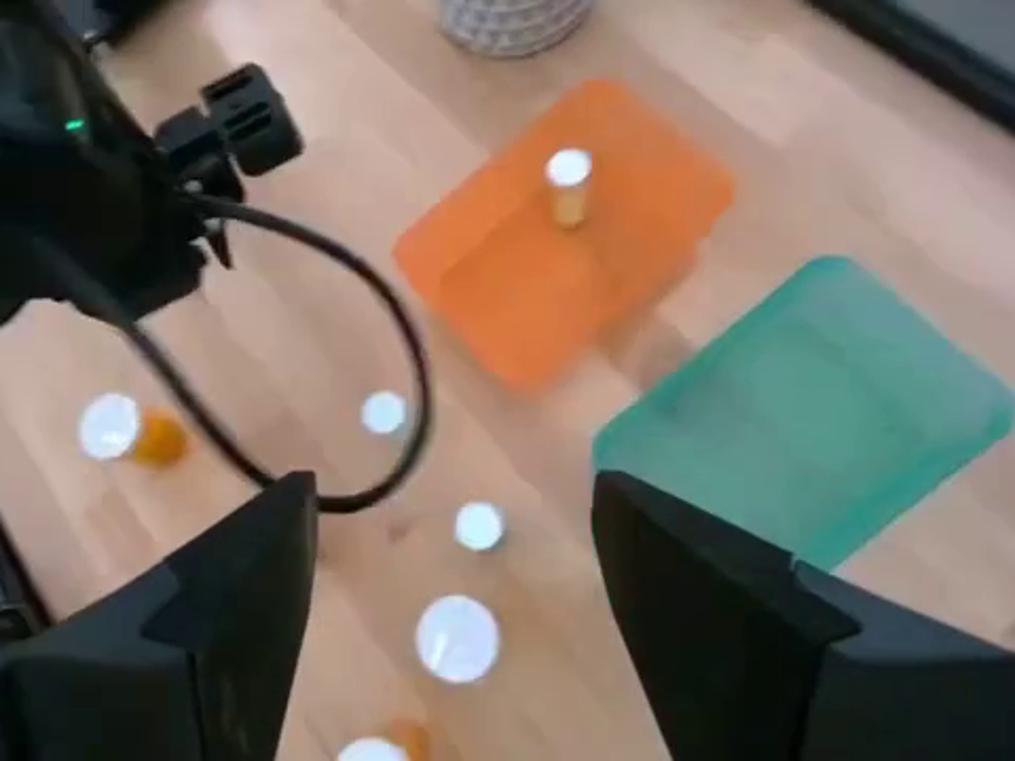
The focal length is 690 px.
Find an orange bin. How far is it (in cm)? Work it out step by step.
Position in the image: (525, 284)
Endpoints: (455, 331), (682, 138)
Size in the image = √((682 - 455)² + (331 - 138)²) = 298 px
Physical size ≈ 19.2 cm
Distance from the camera = focal length × physical size / size in the image = 690 × 19.2 / 298 = 44.5 cm
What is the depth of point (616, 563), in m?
0.097
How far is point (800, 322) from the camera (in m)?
0.443
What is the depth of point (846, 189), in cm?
45.8
